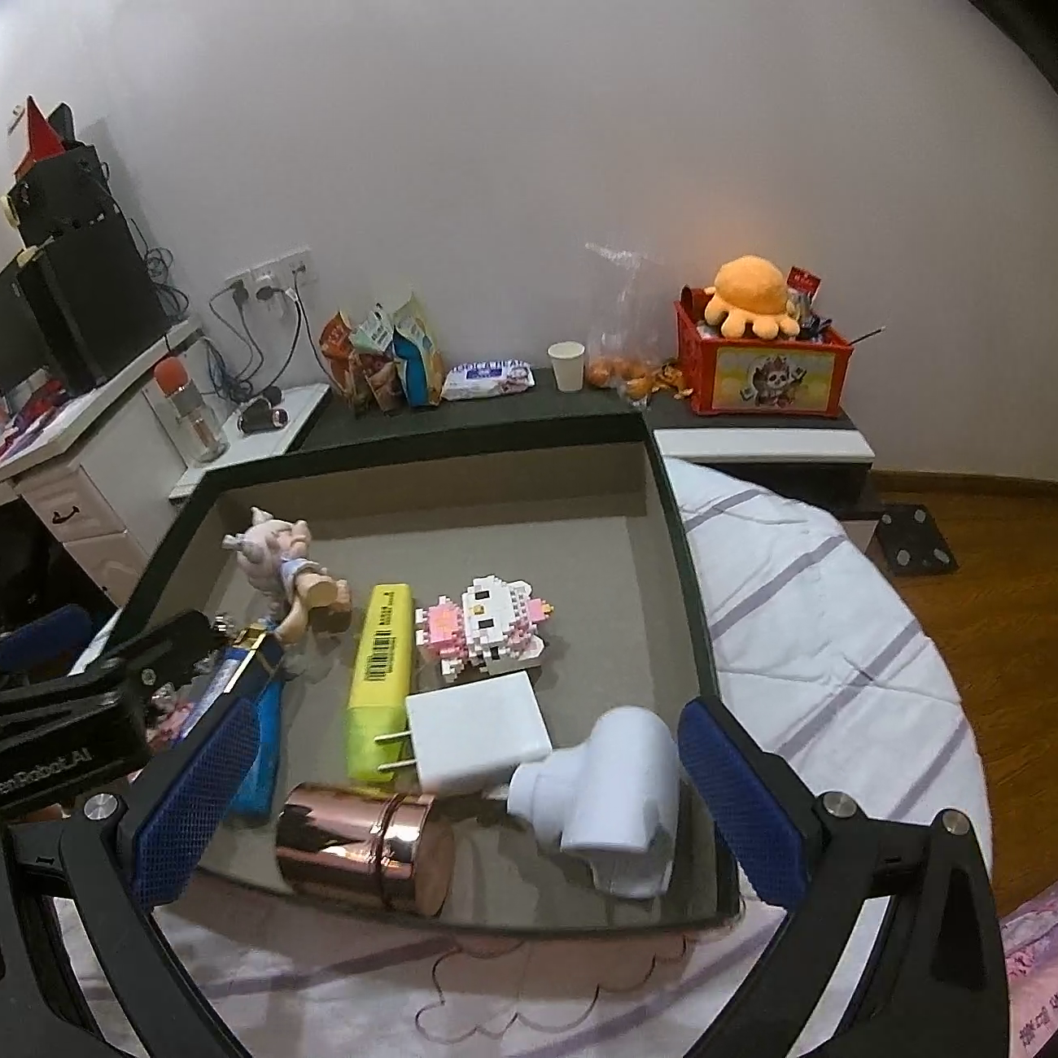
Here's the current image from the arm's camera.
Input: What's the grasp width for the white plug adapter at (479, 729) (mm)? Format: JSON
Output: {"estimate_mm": 49}
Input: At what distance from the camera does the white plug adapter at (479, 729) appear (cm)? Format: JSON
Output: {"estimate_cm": 17.8}
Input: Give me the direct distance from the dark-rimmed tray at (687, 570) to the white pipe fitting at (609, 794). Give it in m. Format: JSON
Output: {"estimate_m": 0.089}
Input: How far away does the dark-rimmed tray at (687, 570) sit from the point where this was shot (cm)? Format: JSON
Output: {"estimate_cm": 17.7}
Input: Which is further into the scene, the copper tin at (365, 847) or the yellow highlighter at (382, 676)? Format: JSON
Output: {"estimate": "yellow highlighter"}
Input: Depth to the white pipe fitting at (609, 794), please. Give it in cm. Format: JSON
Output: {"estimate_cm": 13.0}
